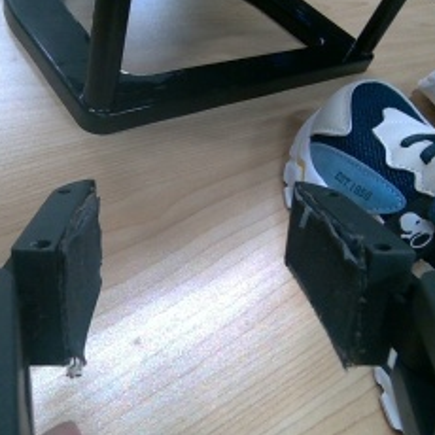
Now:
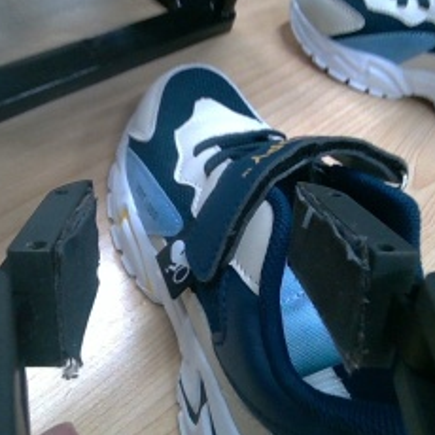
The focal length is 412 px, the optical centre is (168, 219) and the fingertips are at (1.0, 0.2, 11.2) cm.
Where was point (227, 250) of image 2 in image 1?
out of view
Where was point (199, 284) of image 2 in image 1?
out of view
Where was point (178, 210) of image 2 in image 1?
[399, 190]
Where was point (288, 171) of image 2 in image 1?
out of view
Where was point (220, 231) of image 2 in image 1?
out of view
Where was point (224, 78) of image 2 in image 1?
[401, 96]
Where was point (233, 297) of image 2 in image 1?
out of view
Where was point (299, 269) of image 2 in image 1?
out of view
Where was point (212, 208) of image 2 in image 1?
out of view
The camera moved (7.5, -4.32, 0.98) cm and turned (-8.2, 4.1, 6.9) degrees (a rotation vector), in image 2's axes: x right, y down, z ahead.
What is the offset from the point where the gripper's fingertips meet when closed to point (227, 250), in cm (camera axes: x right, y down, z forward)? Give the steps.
In image 1: out of view, so can't triangulate
Depth ≈ 12.4 cm
Right of the camera = (x - centre x) × depth / focal length = (227 - 168) × 12.4 / 412 = 1.8 cm
Down from the camera = (y - centre y) × depth / focal length = (250 - 219) × 12.4 / 412 = 0.9 cm
From the fingertips = (right, down, depth) - fingertips = (1.8, 0.9, 12.4) - (1.0, 0.2, 11.2) = (0.8, 0.7, 1.2) cm
Between the fingers? maybe
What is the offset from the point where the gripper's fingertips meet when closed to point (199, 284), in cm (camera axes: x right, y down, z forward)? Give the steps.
In image 1: out of view, so can't triangulate
Depth ≈ 13.9 cm
Right of the camera = (x - centre x) × depth / focal length = (199 - 168) × 13.9 / 412 = 1.0 cm
Down from the camera = (y - centre y) × depth / focal length = (284 - 219) × 13.9 / 412 = 2.2 cm
From the fingertips = (right, down, depth) - fingertips = (1.0, 2.2, 13.9) - (1.0, 0.2, 11.2) = (0.0, 2.0, 2.7) cm
Between the fingers? no
